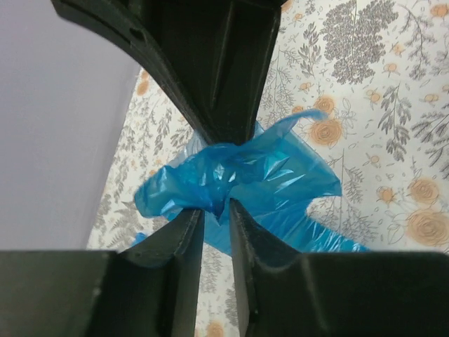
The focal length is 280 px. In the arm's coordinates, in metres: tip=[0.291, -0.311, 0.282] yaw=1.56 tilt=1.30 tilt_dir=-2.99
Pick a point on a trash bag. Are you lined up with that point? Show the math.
Trash bag: at (273, 173)
Spot straight below the gripper: (216, 204)
Gap right in the image ≈ 0.031 m
Gap up in the image ≈ 0.015 m
Image right, in the arm's axes = (cos(yaw), sin(yaw)) = (cos(1.56), sin(1.56)) = (0.011, 1.000)
Image up, in the arm's axes = (-sin(yaw), cos(yaw)) = (-1.000, 0.011)
Move = gap right × image right + gap up × image up = 0.031 × (0.011, 1.000) + 0.015 × (-1.000, 0.011) = (-0.015, 0.031) m
Goal = tip + move = (0.291, -0.311) + (-0.015, 0.031) = (0.276, -0.280) m
Distance to move = √((-0.015)² + 0.031²) = 0.034 m
Lined up (within 0.02 m)? 0.034 ≥ 0.02, so no
